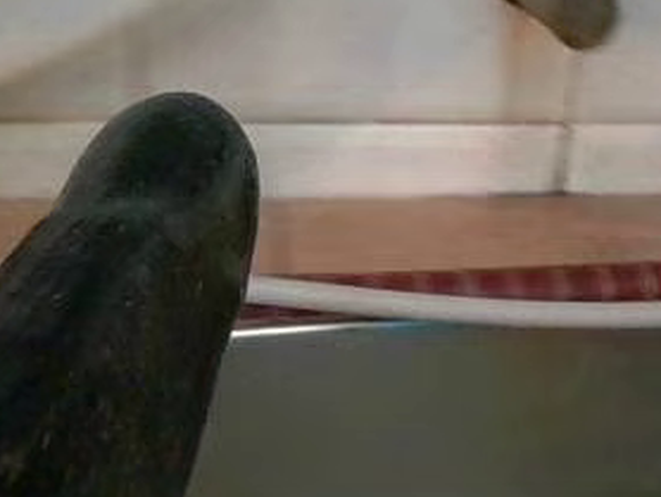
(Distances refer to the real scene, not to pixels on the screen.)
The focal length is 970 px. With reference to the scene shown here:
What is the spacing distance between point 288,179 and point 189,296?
1.170ft

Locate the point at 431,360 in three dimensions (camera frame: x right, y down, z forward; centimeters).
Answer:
(4.0, 4.3, 38.4)

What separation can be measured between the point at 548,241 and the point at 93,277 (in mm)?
366

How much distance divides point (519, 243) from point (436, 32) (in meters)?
0.100

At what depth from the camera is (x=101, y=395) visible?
6.9 cm

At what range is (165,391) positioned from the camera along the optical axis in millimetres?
80

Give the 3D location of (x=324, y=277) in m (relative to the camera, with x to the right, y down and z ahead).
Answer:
(-0.002, 0.011, 0.394)

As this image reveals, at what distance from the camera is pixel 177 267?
0.079 meters

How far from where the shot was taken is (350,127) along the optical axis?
428 mm

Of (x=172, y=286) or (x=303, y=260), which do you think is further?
(x=303, y=260)

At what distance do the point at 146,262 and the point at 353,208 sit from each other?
1.197ft

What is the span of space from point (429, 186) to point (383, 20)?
0.275 ft

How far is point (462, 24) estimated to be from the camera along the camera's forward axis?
40.8 cm

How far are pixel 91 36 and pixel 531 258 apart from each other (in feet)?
0.666

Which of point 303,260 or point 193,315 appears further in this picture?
point 303,260

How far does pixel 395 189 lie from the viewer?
445 mm

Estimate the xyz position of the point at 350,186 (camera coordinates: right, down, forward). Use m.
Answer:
(0.009, -0.029, 0.443)

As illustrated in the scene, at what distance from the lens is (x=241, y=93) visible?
41.5 centimetres

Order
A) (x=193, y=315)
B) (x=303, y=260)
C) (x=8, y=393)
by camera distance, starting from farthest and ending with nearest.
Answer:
1. (x=303, y=260)
2. (x=193, y=315)
3. (x=8, y=393)

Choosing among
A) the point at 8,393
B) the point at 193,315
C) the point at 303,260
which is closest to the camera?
the point at 8,393

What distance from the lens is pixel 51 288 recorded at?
0.232 feet

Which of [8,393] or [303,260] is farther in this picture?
[303,260]

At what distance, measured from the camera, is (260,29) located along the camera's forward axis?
0.401 m
